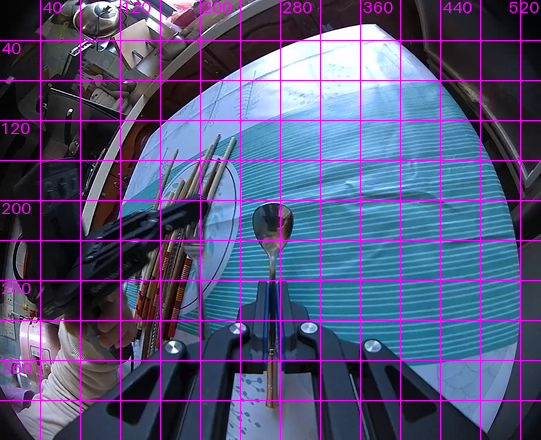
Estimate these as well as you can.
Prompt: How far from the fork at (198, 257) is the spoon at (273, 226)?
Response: 11.0 cm

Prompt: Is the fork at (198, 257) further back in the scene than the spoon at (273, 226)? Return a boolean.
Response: True

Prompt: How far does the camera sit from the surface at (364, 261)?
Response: 12.1 cm

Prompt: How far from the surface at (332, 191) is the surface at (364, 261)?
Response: 5.7 cm

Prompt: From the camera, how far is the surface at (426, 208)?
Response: 10.7 cm

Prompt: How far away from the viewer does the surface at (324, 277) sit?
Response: 13.2 cm

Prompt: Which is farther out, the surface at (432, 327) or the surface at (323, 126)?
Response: The surface at (323, 126)

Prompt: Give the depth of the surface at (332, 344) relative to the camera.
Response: 6.5 cm

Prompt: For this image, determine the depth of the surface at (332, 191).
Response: 14.8 cm

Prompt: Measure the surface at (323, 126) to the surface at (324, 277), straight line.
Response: 13.6 cm

